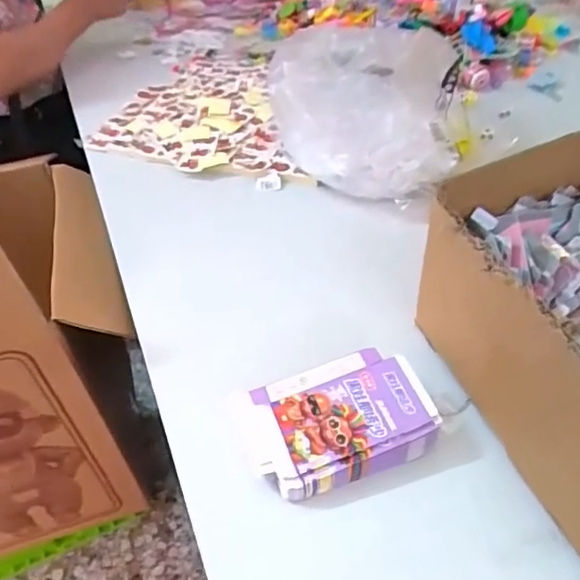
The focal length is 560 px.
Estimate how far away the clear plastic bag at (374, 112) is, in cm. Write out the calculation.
Edge pixels: (272, 110), (454, 111)
True span ≈ 23.1 cm
Span in pixels = √((454 − 272)² + (111 − 110)²) = 182 px
Distance from the camera = focal length × true span ÷ span in pixels = 560 × 23.1 ÷ 182 = 71.1 cm
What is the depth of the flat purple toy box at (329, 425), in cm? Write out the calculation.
Edge pixels: (252, 456), (427, 393)
True span ≈ 15.2 cm
Span in pixels = √((427 − 252)² + (456 − 393)²) = 186 px
Distance from the camera = focal length × true span ÷ span in pixels = 560 × 15.2 ÷ 186 = 45.8 cm
